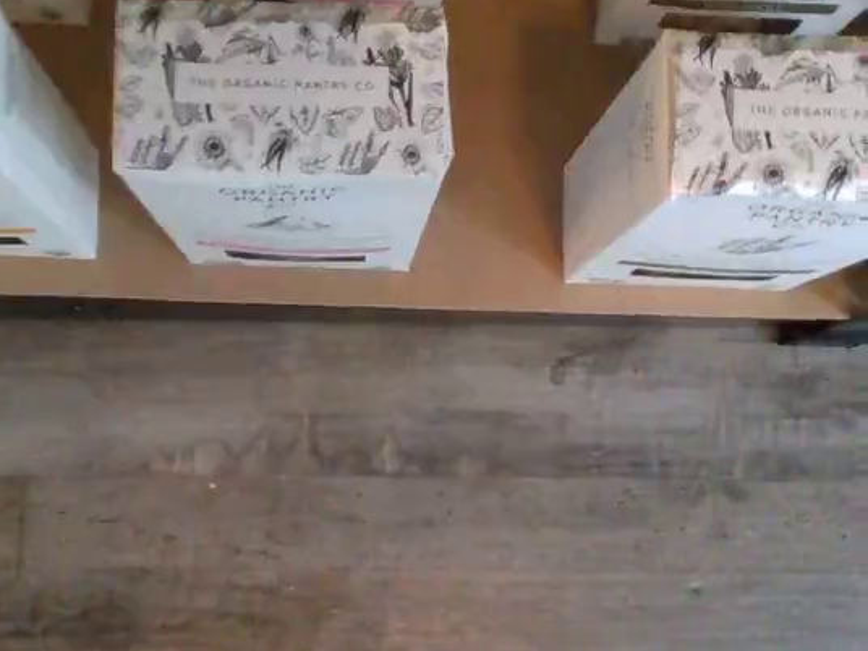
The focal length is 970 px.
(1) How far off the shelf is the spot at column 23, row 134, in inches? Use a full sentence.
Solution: Relative to the shelf, the height of the spot at column 23, row 134 is 5.5 in.
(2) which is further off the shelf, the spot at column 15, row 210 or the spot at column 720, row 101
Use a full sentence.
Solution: The one that's higher is the spot at column 720, row 101.
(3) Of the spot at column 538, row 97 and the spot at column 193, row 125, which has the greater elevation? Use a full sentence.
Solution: The one that's higher is the spot at column 193, row 125.
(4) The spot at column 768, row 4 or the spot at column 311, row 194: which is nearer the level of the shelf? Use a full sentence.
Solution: Of the spot at column 768, row 4 and the spot at column 311, row 194, the spot at column 768, row 4 is lower.
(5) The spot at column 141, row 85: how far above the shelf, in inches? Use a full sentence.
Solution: Measured up from the shelf, the spot at column 141, row 85 is at 7.2 in.
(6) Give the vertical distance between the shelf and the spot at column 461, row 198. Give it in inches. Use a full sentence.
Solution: Relative to the shelf, the height of the spot at column 461, row 198 is 0.0 in.
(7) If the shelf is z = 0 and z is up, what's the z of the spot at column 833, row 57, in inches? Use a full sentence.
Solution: Measured up from the shelf, the spot at column 833, row 57 is at 7.4 in.
